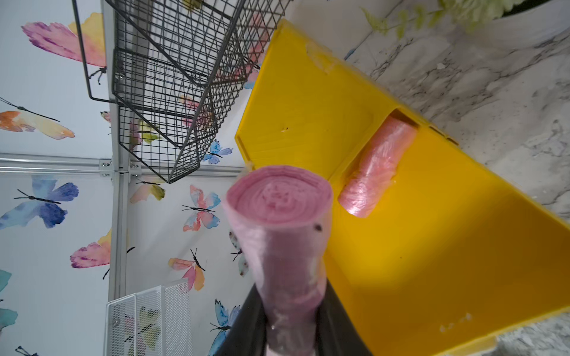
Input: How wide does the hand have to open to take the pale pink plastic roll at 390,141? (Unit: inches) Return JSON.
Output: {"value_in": 1.4}
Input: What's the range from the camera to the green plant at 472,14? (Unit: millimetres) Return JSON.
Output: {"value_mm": 159}
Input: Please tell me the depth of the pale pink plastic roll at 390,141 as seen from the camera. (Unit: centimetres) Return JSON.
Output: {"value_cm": 18.4}
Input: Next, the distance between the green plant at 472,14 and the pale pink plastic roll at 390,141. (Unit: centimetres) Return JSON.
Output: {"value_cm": 10.8}
